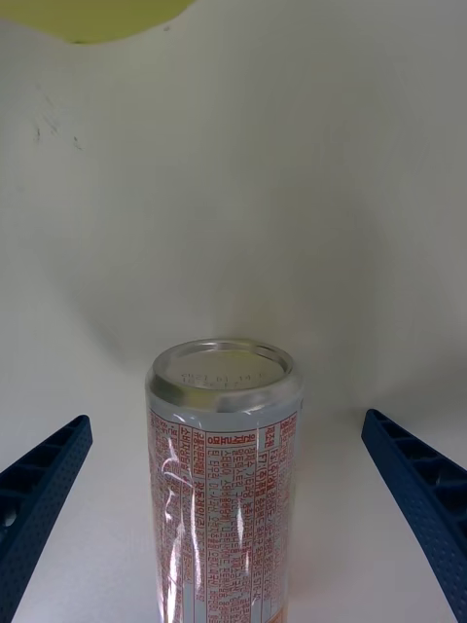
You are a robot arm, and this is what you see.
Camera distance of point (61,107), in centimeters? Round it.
16 centimeters
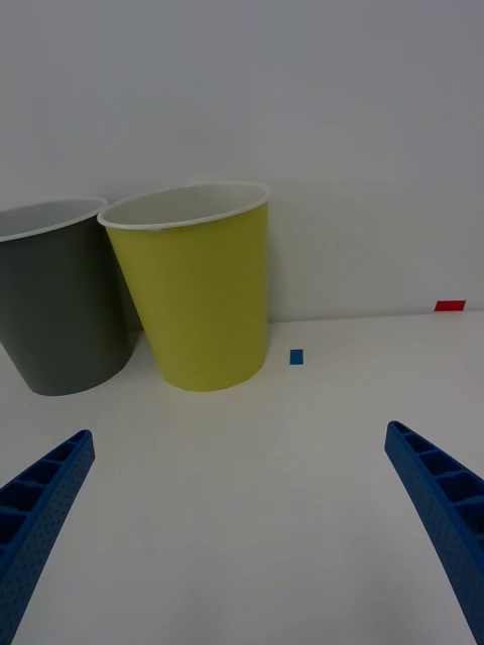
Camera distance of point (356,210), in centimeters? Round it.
57 centimeters
